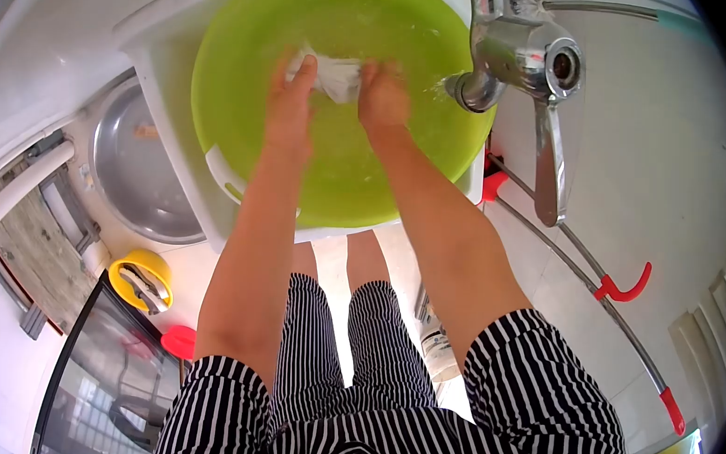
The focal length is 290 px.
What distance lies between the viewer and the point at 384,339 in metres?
0.600

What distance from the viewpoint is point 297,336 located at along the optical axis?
574 mm

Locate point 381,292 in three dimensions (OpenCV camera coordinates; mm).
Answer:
(47, 158, 679)

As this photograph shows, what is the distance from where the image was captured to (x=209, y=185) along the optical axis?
39.3cm

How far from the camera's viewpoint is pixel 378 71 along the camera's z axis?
38.1cm

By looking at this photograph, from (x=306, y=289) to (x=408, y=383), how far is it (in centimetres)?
32.6

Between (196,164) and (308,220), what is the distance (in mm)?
198

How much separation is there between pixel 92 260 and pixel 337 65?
1.162 metres

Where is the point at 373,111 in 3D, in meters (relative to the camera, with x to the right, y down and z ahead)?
(0.018, -0.164, 0.385)

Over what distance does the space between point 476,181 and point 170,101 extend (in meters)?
0.499

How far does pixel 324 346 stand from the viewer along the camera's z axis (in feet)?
1.943

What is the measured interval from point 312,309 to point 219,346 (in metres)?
0.434

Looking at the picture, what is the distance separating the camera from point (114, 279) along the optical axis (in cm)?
85.9

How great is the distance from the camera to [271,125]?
0.952 ft

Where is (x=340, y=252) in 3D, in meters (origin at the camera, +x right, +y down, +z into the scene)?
(-0.089, 0.099, 1.111)

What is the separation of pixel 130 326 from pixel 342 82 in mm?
1669

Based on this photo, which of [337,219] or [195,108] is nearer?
[195,108]

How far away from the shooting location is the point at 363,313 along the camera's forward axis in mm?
653

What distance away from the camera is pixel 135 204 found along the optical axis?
2.479 feet
